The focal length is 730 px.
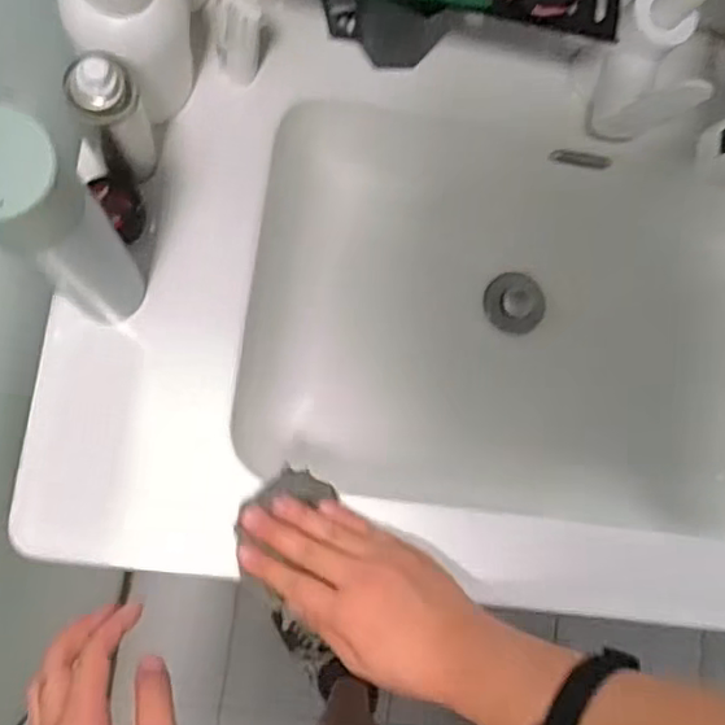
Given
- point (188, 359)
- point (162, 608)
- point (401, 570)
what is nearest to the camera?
point (401, 570)

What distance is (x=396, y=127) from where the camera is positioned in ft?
2.094

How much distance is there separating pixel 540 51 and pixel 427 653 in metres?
0.480

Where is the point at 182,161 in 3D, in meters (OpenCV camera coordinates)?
(-0.140, -0.156, 0.569)

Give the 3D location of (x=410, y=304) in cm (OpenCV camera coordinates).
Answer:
(4.8, -5.8, 73.4)

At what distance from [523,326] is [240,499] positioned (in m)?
0.354

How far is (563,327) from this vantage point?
741mm

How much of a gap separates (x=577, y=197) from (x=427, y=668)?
0.443 metres

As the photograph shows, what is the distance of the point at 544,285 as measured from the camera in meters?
0.732

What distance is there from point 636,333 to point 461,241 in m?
0.200

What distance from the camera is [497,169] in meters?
0.676

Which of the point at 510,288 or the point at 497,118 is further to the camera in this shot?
the point at 510,288

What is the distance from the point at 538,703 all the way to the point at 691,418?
380mm

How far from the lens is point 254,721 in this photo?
127.3cm

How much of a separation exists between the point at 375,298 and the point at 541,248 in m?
0.169

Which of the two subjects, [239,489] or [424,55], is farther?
[424,55]

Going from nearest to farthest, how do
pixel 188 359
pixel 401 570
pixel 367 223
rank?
1. pixel 401 570
2. pixel 188 359
3. pixel 367 223

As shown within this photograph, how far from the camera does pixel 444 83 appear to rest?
62.4cm

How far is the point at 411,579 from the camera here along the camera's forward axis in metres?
0.496

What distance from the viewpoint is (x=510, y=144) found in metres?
0.666

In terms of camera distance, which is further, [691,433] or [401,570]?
[691,433]

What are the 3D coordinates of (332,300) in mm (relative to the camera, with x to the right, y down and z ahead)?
(-29, -60, 706)

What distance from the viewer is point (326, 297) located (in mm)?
700
